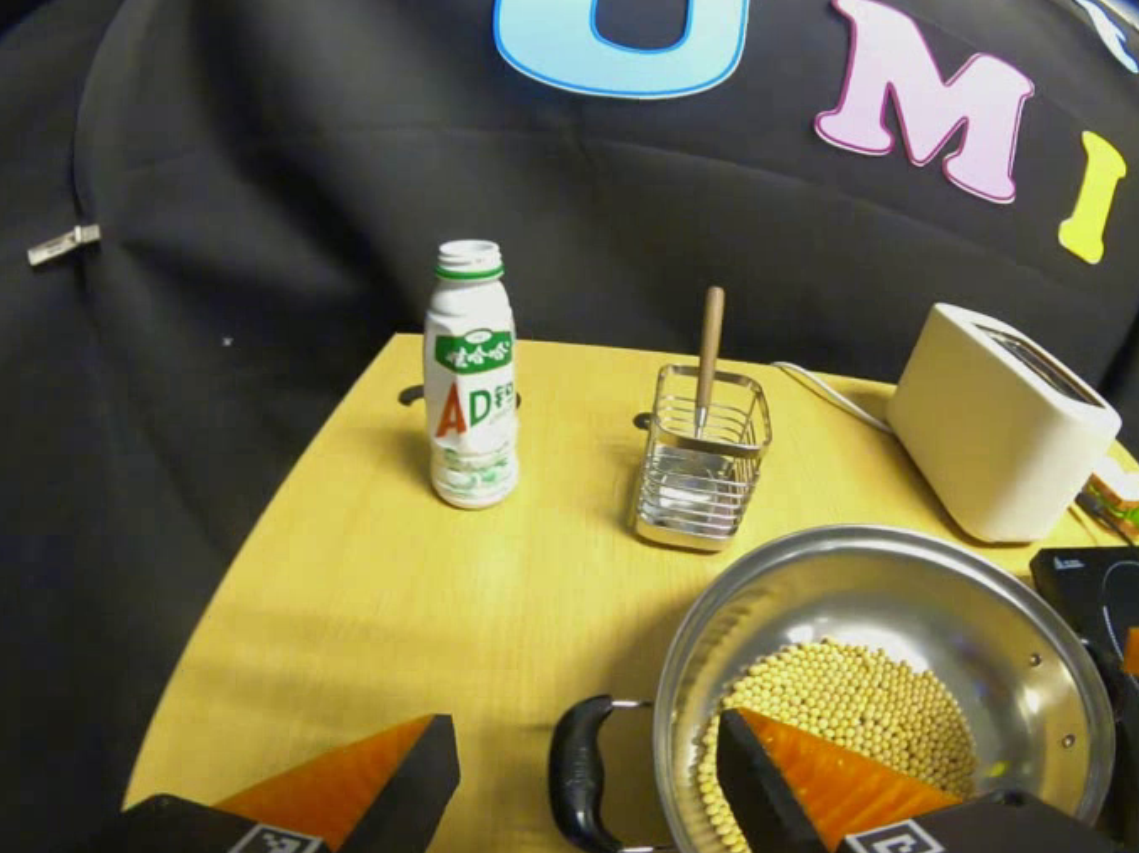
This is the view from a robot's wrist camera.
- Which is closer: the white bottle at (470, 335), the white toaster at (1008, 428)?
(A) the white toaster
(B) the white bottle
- B
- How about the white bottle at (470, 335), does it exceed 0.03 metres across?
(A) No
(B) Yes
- B
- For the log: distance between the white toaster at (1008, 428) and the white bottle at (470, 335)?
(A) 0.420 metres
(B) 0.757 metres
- A
